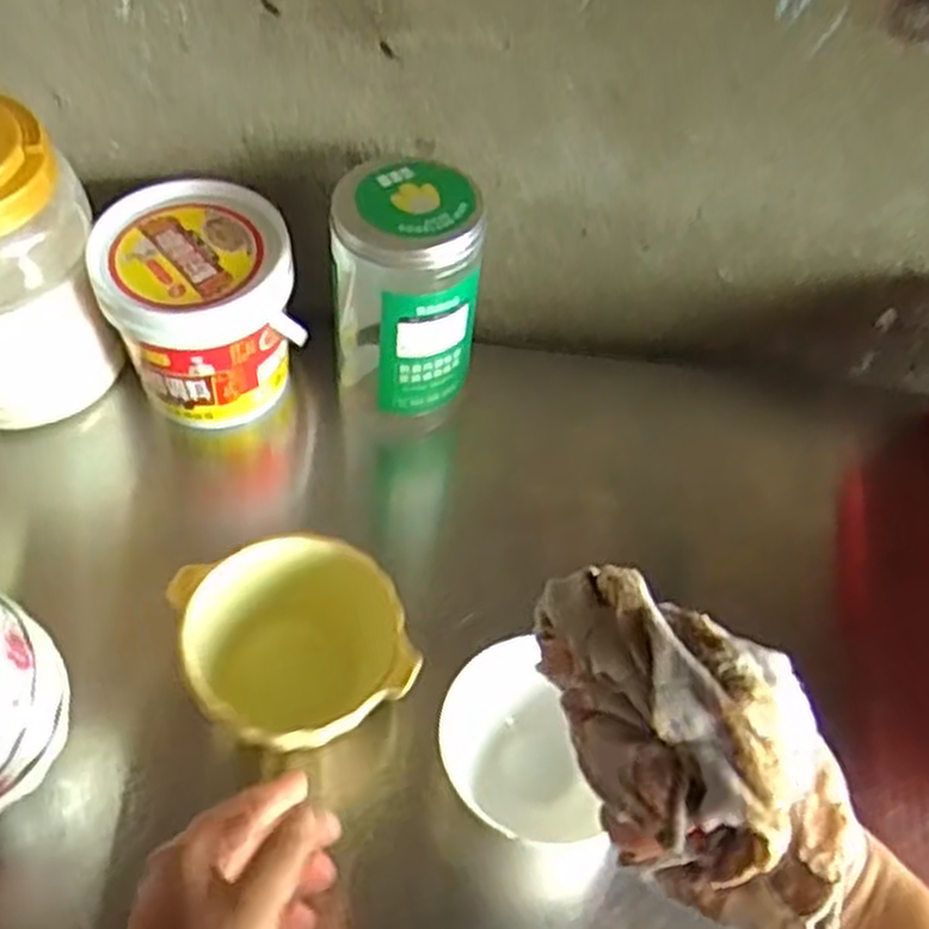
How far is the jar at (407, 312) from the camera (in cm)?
65.6
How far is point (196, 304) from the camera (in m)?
0.604
